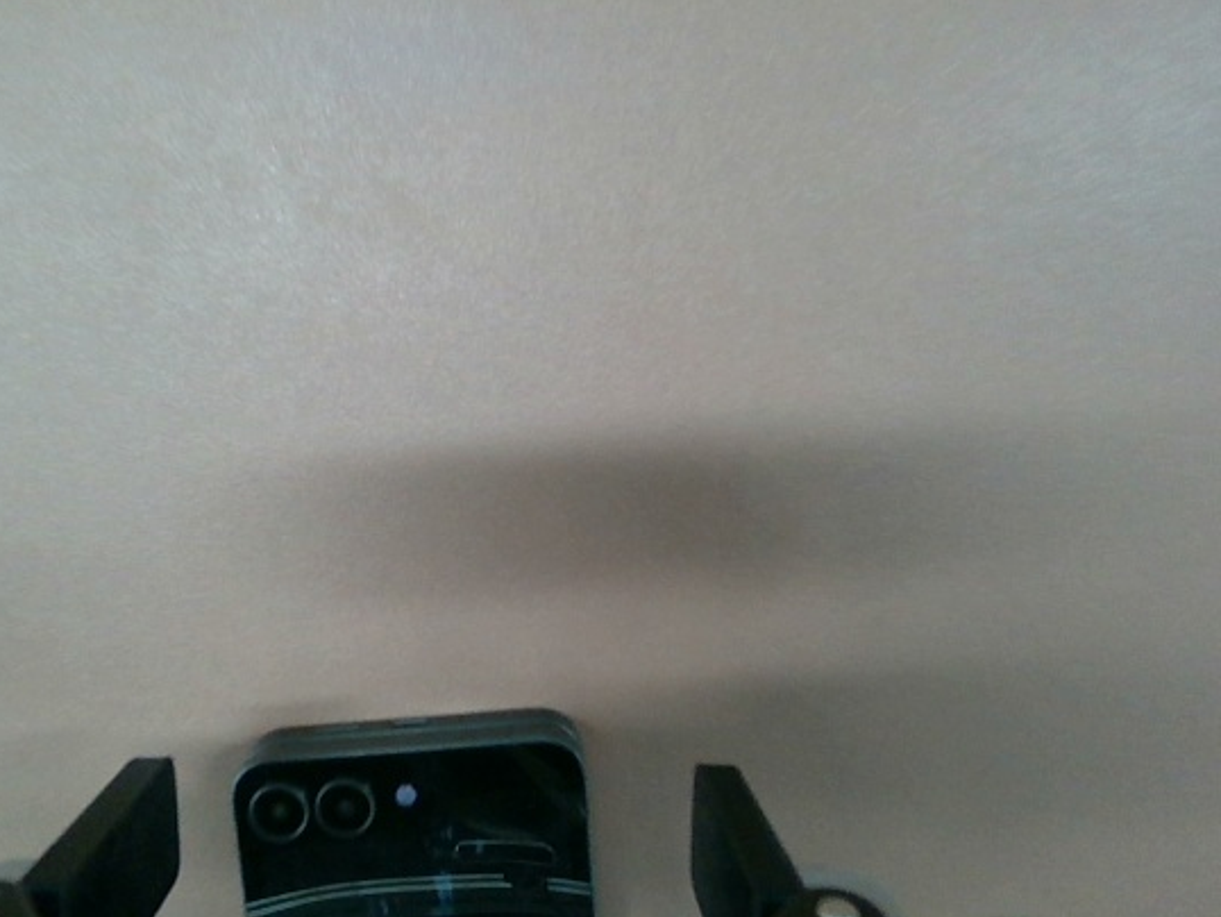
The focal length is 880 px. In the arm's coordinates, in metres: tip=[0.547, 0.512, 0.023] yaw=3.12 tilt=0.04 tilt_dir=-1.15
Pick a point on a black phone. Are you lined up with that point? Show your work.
Black phone: pixel (416, 850)
Where the gripper would land: (446, 761)
Gap right in the image ≈ -0.007 m
Gap up in the image ≈ -0.019 m
Image right, in the arm's axes = (cos(yaw), sin(yaw)) = (cos(3.12), sin(3.12)) = (-1.000, 0.022)
Image up, in the arm's axes = (-sin(yaw), cos(yaw)) = (-0.022, -1.000)
Move = gap right · image right + gap up · image up = -0.007 · (-1.000, 0.022) + (-0.019) · (-0.022, -1.000) = (0.007, 0.019) m
New position = tip + move = (0.547, 0.512) + (0.007, 0.019) = (0.554, 0.531) m
Length of the move = √(0.007² + 0.019²) = 0.02025 m
Lined up (within 0.02 m)? 0.02025 ≥ 0.02, so no
